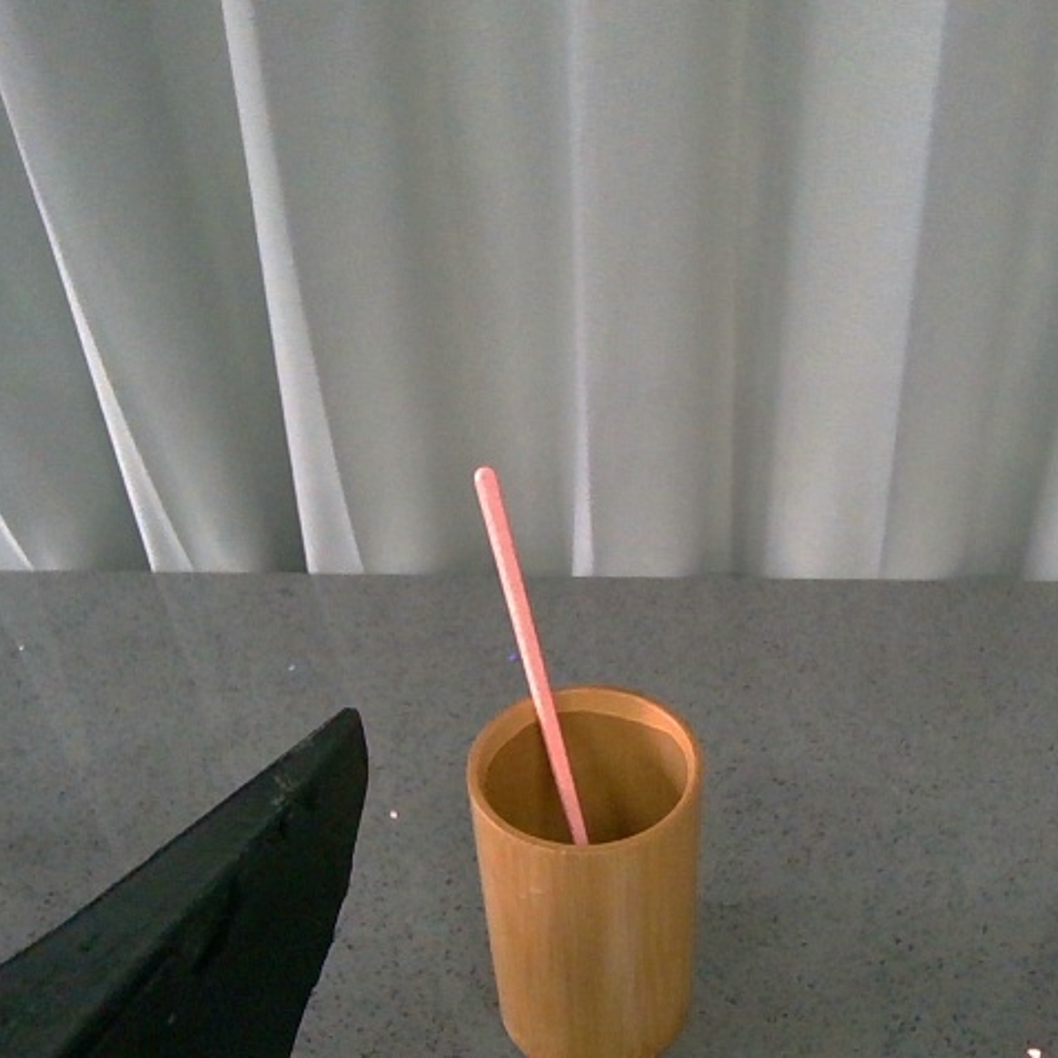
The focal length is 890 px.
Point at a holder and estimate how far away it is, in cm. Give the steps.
Location: (584, 912)
Edges: (482, 871), (695, 871)
Size in pixels = 695 - 482 = 213 px
Actual size ≈ 7.4 cm
Distance = focal length × actual size / size in pixels = 890 × 7.4 / 213 = 30.9 cm
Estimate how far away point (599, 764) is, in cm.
35.2
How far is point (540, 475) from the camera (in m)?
0.644
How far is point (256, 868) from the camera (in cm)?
7.5
